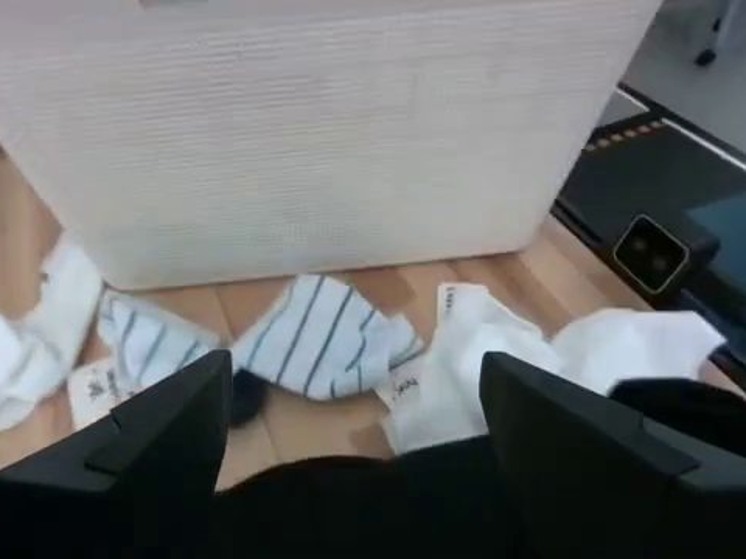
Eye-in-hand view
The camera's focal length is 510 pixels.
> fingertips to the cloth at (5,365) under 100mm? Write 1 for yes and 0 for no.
0
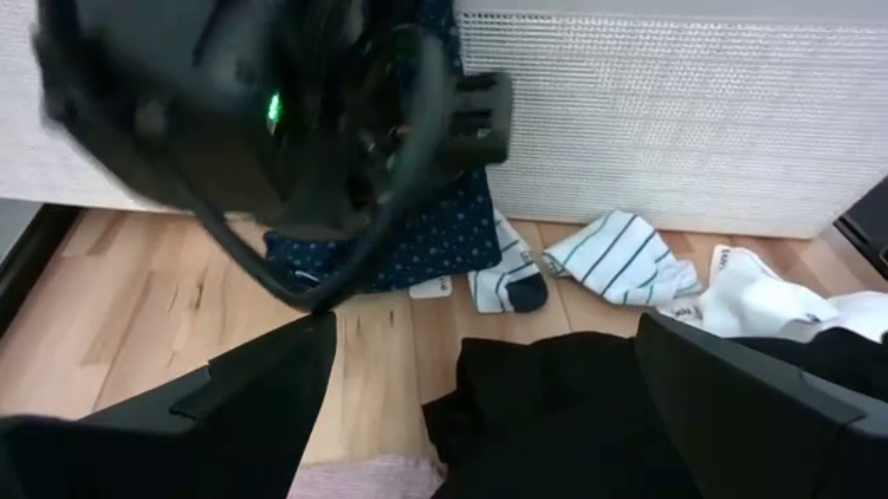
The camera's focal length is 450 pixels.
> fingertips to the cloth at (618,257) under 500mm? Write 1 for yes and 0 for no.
1
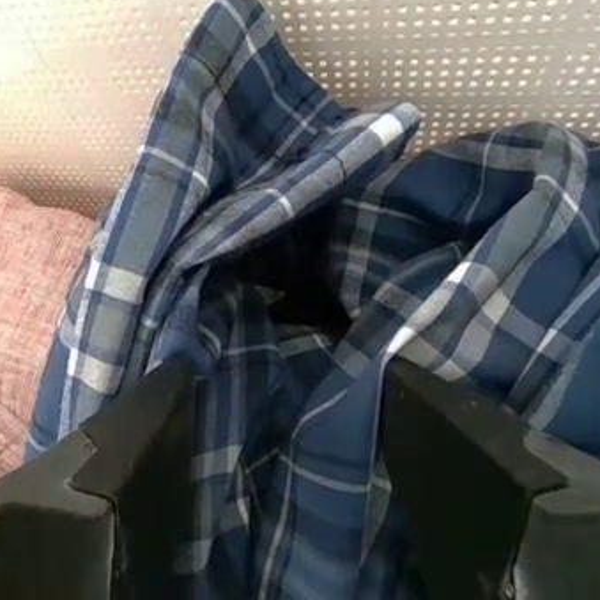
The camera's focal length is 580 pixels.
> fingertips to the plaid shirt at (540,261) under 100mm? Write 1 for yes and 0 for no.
1
